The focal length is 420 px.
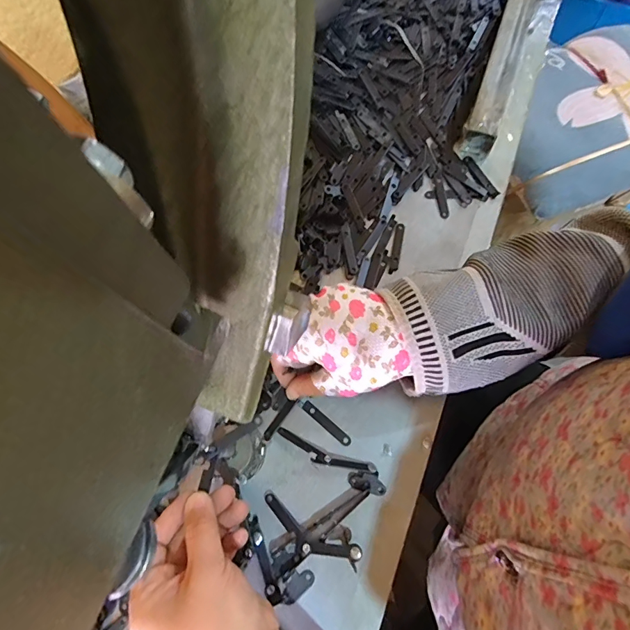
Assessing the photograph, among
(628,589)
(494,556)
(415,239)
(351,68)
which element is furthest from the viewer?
(351,68)

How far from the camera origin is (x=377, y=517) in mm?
331

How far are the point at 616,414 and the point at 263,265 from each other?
0.679 feet

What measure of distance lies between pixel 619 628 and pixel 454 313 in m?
0.180

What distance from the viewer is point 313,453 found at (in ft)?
1.114

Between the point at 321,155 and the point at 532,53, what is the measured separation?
0.278 meters

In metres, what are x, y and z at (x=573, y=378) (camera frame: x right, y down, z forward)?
(0.185, 0.045, 0.301)

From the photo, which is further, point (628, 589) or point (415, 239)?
point (415, 239)

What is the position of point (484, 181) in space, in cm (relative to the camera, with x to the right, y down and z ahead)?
(16.8, -13.3, 41.9)

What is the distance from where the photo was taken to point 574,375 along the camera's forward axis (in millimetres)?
304

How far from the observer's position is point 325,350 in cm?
29.1

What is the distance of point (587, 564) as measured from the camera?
0.677ft

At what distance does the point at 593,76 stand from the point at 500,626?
90.1 cm

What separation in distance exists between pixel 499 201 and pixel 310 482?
1.045 feet

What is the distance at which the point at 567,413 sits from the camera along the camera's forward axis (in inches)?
10.44

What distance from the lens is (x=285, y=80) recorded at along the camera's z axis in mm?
108

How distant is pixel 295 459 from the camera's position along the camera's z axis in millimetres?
347

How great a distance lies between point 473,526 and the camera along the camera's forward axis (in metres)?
0.306

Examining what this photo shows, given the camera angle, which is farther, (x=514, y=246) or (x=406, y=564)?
(x=406, y=564)

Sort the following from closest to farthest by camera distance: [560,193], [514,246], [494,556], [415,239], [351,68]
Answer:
[494,556], [514,246], [415,239], [351,68], [560,193]

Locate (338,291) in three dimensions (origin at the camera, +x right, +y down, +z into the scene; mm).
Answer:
(18, -18, 319)

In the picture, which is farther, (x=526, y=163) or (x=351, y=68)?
(x=526, y=163)

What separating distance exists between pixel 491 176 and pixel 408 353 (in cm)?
23.6
